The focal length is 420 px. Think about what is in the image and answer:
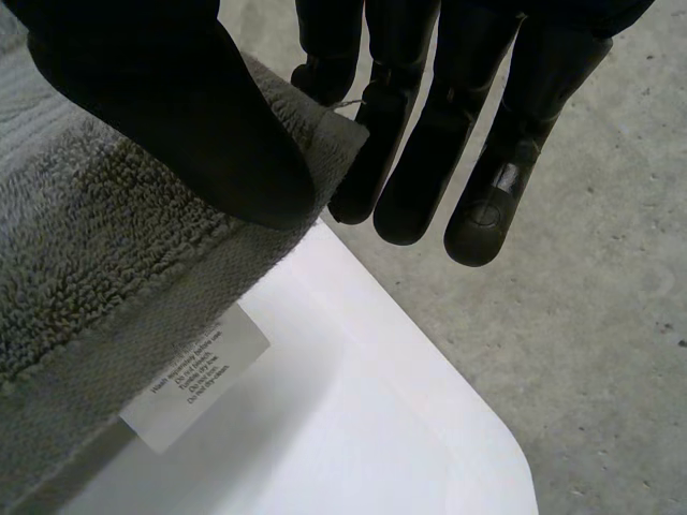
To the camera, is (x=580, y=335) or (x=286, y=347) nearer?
(x=286, y=347)

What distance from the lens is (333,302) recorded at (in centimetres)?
39.5

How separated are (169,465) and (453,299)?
39.7 centimetres

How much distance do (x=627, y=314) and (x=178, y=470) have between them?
18.57 inches

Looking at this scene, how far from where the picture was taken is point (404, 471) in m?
0.29

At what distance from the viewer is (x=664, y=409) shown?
18.05 inches

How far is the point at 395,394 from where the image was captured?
1.185ft

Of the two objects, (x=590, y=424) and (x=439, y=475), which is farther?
(x=590, y=424)

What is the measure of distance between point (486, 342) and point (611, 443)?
0.582ft

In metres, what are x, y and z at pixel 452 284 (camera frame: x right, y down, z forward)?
(0.135, 0.037, 0.509)

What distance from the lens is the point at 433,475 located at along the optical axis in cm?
31.8

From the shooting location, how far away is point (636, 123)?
1.392 feet

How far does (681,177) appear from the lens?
0.42 metres

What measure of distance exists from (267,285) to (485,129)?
0.31 m

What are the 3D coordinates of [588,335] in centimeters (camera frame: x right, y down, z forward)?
(27.9, 9.1, 47.1)

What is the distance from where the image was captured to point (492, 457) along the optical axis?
0.42 meters

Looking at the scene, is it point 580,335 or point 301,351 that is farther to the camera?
point 580,335

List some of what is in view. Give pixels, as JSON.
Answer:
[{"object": "white label", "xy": [194, 376]}, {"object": "towel", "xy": [98, 269]}]
